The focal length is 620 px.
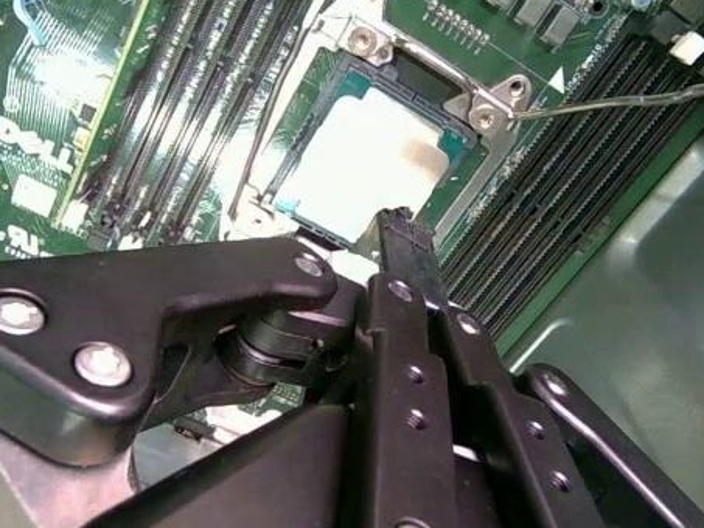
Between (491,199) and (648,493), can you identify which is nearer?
(648,493)

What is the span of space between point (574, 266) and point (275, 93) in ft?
0.410

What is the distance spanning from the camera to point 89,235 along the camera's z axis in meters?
0.202

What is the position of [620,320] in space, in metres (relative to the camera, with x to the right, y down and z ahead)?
(0.091, 0.019, 0.206)

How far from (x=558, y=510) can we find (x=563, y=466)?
0.039 ft

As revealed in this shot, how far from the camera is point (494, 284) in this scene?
0.759 feet

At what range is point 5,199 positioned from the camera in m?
0.213

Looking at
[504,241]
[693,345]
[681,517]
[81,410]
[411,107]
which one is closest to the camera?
[81,410]

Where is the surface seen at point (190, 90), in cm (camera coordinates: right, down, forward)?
(-5.1, -5.4, 19.4)

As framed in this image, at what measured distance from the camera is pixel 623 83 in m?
0.196

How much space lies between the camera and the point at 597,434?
0.357 ft

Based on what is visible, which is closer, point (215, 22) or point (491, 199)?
point (215, 22)

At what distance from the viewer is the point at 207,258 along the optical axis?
10.1cm

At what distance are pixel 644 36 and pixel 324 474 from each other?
167 millimetres

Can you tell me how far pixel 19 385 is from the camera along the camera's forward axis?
0.210 ft

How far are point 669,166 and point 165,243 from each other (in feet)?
0.580

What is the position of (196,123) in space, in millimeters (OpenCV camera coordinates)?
(-50, -45, 199)

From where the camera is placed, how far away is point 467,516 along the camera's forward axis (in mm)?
80

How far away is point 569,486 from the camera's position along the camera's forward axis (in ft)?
0.277

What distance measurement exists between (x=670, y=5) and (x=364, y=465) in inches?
6.97

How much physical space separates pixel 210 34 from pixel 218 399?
12.5 cm

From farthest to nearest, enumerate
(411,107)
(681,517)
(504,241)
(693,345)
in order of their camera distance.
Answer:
(504,241), (411,107), (693,345), (681,517)

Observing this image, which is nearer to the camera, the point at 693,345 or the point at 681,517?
the point at 681,517
